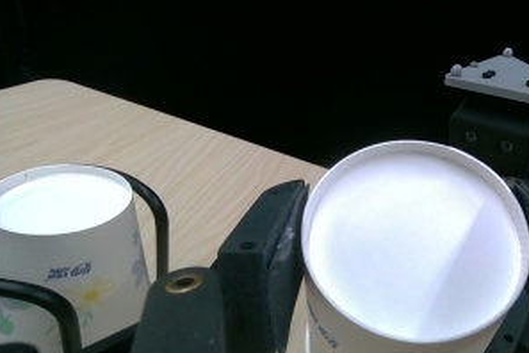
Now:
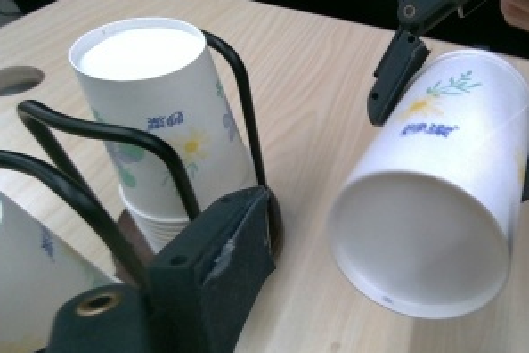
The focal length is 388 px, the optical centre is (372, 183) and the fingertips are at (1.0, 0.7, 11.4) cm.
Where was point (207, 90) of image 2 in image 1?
[124, 240]
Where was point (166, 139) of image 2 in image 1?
[64, 290]
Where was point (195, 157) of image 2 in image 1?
[92, 305]
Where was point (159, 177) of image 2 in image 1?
[44, 326]
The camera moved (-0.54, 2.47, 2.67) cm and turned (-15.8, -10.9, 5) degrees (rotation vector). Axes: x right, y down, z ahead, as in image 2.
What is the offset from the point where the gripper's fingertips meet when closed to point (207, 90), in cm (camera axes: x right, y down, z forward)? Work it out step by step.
Match in image 1: (124, 240)
Lens distortion: small
With the camera's turn undone = (124, 240) rotated by (15.8, 10.9, -5) degrees = (220, 148)
Shift in y = 148 - 90 = 58 px
Pixels from centre = 148 - 183 = -35 px
Depth = (focal length * move down - pixels from centre * move ahead) / shift = (388 * 2.47 - (-35) * 2.67) / 58 = (958.36 - (-93.45)) / 58 = 1051.81 / 58 = 18.1 cm
Right of the camera = (x - centre x) * depth / focal length = (207 - 372) * 18.1 / 388 = -7.7 cm
Down from the camera = (y - centre y) * depth / focal length = (90 - 183) * 18.1 / 388 = -4.3 cm
Offset = (right, down, depth) - fingertips = (-7.7, -4.3, 18.1) - (1.0, 0.7, 11.4) = (-8.7, -5.0, 6.7) cm
Between the fingers? no
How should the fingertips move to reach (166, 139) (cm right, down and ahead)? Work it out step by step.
Match in image 1: (64, 290)
Lens distortion: small
With the camera's turn undone = (64, 290) rotated by (15.8, 10.9, -5) degrees = (183, 194)
Shift in y = 194 - 139 = 55 px
Pixels from centre = 194 - 183 = 11 px
Depth = (focal length * move down - pixels from centre * move ahead) / shift = (388 * 2.47 - 11 * 2.67) / 55 = (958.36 - 29.37) / 55 = 928.99 / 55 = 16.9 cm
Right of the camera = (x - centre x) * depth / focal length = (166 - 372) * 16.9 / 388 = -9.0 cm
Down from the camera = (y - centre y) * depth / focal length = (139 - 183) * 16.9 / 388 = -1.9 cm
Offset = (right, down, depth) - fingertips = (-9.0, -1.9, 16.9) - (1.0, 0.7, 11.4) = (-10.0, -2.6, 5.5) cm
Between the fingers? no
